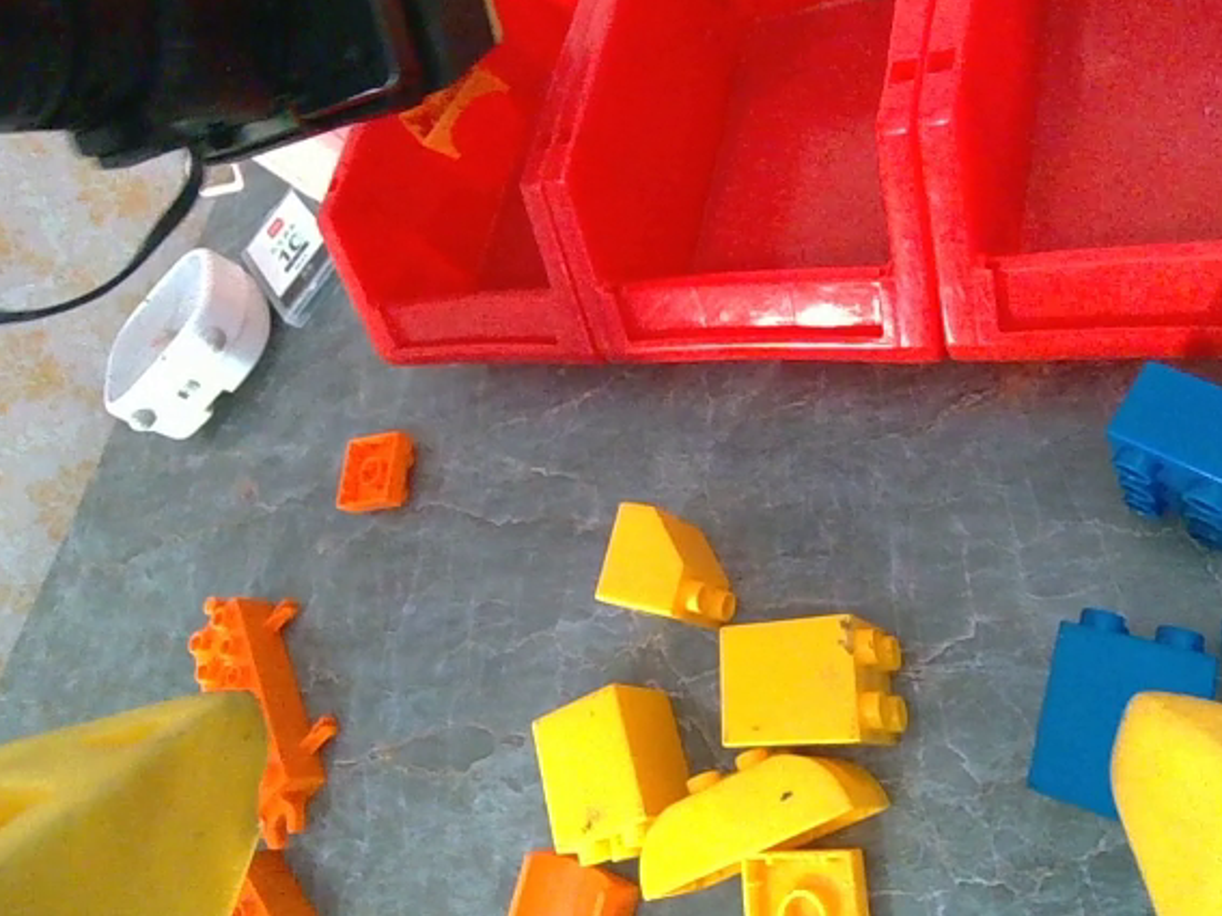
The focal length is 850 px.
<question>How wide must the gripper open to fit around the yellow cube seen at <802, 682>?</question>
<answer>Approx. 3.1 centimetres</answer>
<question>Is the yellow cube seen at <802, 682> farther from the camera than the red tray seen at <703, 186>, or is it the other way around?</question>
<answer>The red tray</answer>
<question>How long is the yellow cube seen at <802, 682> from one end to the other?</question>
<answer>Approx. 4.6 centimetres</answer>
